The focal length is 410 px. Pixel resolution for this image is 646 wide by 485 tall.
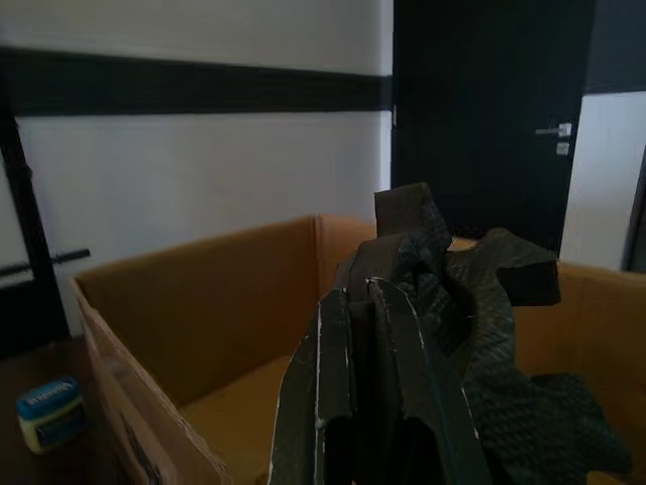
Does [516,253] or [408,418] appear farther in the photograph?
[516,253]

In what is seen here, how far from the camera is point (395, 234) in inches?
5.47

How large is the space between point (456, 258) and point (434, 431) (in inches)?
3.38

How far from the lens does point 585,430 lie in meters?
0.105

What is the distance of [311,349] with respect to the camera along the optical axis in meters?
0.080

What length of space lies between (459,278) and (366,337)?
0.182 feet

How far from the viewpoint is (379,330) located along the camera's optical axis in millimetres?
86

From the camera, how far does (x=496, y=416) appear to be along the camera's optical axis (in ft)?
0.286

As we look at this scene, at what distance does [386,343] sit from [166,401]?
15.3 cm

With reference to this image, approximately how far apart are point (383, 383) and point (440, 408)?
0.041ft

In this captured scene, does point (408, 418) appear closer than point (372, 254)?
Yes

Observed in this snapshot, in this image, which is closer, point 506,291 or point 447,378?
point 447,378

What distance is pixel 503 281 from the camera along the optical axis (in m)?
0.129

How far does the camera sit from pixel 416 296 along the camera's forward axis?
121 millimetres

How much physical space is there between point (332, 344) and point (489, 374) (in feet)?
0.140

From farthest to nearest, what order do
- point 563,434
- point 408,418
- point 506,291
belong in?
1. point 506,291
2. point 563,434
3. point 408,418

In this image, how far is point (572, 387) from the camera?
119 mm

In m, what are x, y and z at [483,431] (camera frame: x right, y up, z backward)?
(0.033, -0.040, -0.084)

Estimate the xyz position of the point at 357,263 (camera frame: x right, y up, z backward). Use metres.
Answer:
(0.011, -0.009, -0.133)

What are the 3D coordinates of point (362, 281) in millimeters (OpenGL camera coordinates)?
(12, -13, -121)

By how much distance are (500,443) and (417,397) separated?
0.031 m

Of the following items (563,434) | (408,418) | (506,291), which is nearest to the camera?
(408,418)

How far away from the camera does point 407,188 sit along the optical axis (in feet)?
0.532
